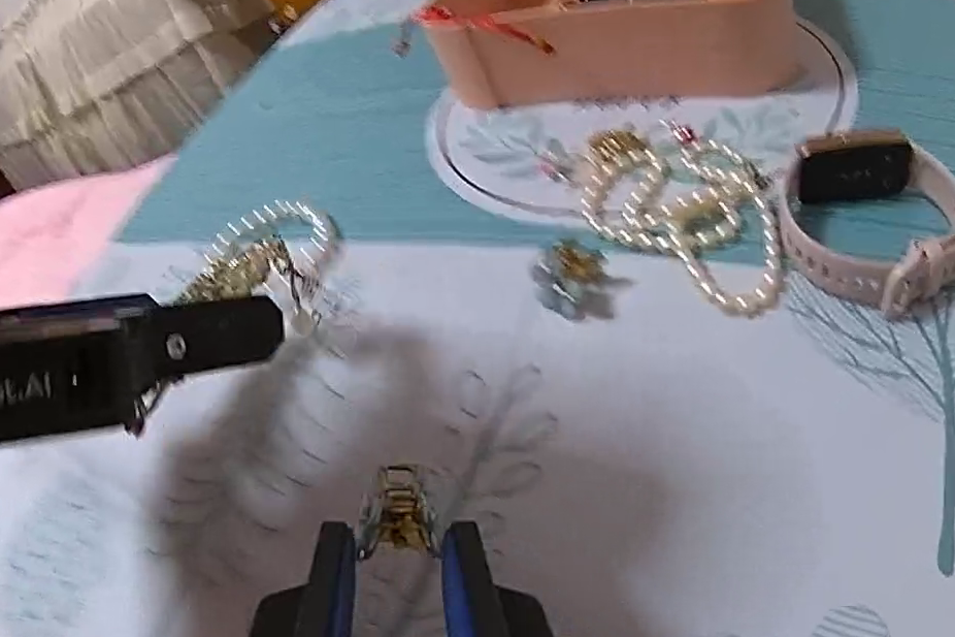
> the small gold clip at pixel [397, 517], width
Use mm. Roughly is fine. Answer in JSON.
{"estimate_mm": 15}
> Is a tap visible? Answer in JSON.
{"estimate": false}
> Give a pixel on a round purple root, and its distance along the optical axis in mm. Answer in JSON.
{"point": null, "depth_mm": null}
